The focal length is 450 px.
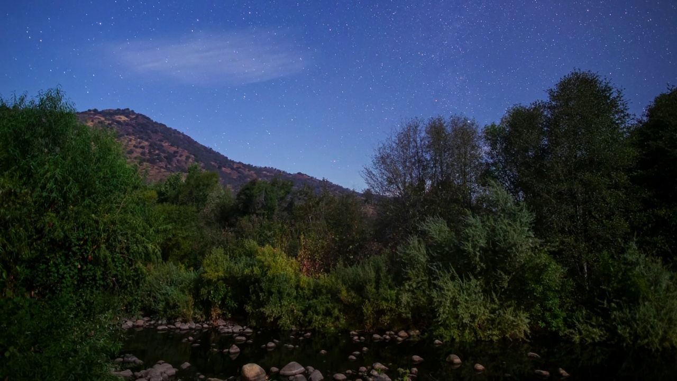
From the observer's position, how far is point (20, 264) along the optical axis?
952 centimetres

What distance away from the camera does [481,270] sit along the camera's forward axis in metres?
15.6

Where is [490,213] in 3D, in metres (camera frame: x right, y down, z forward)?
(6.05, 0.92, 17.98)

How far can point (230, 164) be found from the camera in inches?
3110

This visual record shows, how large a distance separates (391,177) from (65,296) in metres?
17.9

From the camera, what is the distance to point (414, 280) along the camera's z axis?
16016mm

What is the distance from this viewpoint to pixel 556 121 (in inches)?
763

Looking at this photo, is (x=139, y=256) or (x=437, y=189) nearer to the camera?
(x=139, y=256)

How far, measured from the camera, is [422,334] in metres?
16.4

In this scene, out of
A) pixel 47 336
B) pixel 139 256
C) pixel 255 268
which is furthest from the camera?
pixel 255 268

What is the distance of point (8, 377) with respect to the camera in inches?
236

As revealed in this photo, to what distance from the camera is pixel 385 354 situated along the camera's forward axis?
13.8m

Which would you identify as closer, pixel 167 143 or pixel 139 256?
pixel 139 256

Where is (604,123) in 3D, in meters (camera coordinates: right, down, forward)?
(11.03, -2.78, 18.69)

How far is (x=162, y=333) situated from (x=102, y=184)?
8533 mm

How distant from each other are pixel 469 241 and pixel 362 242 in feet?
32.5

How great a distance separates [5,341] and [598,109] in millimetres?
21028

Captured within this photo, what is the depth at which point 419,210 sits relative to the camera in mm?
22531

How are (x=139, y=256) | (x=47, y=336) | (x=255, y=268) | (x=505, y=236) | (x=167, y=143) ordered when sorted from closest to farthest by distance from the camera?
1. (x=47, y=336)
2. (x=139, y=256)
3. (x=505, y=236)
4. (x=255, y=268)
5. (x=167, y=143)

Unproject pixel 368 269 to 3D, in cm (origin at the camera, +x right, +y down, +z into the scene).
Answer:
(117, 302, 1734)

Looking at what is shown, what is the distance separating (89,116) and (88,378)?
7625 cm

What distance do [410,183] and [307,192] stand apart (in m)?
9.77
